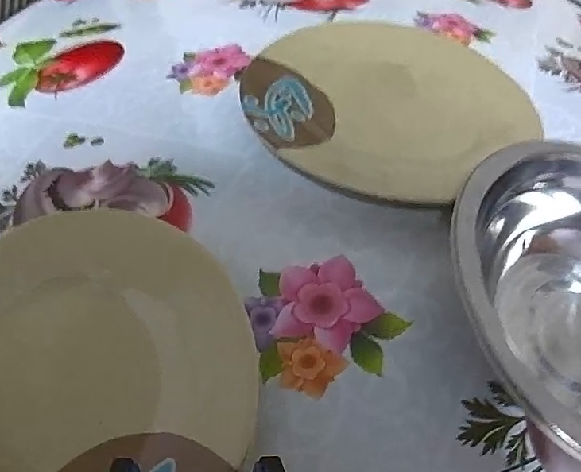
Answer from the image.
In camera coordinates, the spot at (513,62) has a depth of 289 millimeters.
From the spot at (559,116) to the spot at (334,199) it is 160 millimeters.
Measured from the camera, the spot at (290,103) is 233 millimeters away.
